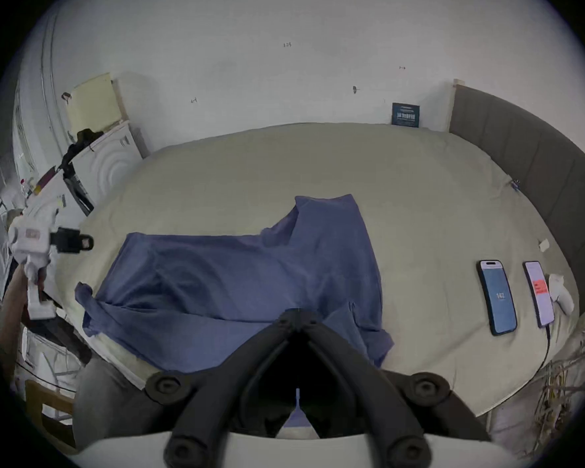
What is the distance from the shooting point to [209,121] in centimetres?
101.6

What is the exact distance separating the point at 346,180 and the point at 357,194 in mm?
64

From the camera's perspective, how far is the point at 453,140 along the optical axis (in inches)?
23.41

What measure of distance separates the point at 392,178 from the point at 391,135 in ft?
1.410

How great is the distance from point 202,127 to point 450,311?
57.76 inches

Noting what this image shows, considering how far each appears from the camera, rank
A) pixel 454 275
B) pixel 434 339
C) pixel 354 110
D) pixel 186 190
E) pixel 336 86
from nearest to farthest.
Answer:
1. pixel 434 339
2. pixel 454 275
3. pixel 186 190
4. pixel 336 86
5. pixel 354 110

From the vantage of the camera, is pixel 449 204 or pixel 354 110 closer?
pixel 449 204

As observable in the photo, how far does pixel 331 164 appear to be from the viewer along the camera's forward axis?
52.5cm

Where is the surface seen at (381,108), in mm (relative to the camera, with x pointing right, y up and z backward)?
(500, 713, -828)

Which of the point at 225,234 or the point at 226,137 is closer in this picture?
the point at 225,234

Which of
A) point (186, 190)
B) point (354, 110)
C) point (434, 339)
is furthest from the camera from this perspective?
point (354, 110)

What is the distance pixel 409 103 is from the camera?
760 mm

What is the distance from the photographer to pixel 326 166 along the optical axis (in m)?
0.520

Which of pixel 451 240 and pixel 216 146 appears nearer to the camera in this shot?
pixel 451 240

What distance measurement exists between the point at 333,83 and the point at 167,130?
1.195 meters

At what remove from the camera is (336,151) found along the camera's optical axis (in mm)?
592

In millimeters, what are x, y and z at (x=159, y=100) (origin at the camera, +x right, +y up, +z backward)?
(-959, 930, -884)

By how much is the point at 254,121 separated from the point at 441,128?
117.9 centimetres

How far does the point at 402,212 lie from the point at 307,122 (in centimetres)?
87.4

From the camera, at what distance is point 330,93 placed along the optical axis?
82.4 centimetres

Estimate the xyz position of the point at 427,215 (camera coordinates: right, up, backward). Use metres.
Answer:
(0.292, 0.037, -0.337)

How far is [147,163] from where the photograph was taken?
936 millimetres

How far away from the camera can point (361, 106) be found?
847 mm
